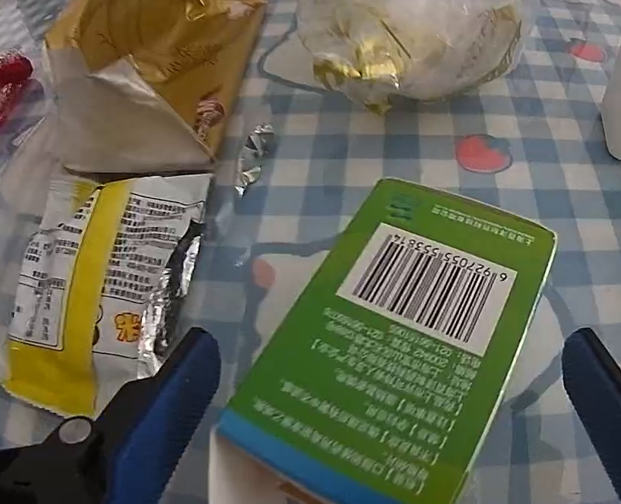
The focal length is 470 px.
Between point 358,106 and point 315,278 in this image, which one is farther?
point 358,106

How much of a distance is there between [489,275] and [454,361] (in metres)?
0.021

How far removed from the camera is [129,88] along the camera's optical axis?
6.18 inches

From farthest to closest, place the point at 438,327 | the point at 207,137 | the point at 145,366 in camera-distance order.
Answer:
the point at 207,137
the point at 145,366
the point at 438,327

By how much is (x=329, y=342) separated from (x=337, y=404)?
0.013 meters

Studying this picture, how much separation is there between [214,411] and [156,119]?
0.108 m

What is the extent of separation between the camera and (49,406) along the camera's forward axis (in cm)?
13.4

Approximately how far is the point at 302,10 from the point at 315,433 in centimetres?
14.5

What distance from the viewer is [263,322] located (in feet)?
0.504

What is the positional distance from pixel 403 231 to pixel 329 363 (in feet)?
0.115

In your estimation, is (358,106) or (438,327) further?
(358,106)

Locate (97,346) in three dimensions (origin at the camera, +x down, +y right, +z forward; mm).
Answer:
(31, -69, 139)

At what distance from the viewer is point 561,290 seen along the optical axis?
141 mm

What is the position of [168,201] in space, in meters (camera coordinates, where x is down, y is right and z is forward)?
(-0.018, -0.053, 0.169)

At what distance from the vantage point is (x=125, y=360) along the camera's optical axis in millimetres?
138

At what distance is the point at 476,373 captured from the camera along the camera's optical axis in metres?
0.084

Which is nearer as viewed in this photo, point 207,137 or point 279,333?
point 279,333

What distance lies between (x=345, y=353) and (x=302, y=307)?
1.4 cm

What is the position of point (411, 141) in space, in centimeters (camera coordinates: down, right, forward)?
(-4.6, 4.2, 19.0)

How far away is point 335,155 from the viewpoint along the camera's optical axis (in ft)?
0.626

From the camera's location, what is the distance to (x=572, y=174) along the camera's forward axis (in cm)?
16.7

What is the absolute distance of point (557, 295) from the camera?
14.1 cm

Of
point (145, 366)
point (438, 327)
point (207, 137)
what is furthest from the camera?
point (207, 137)
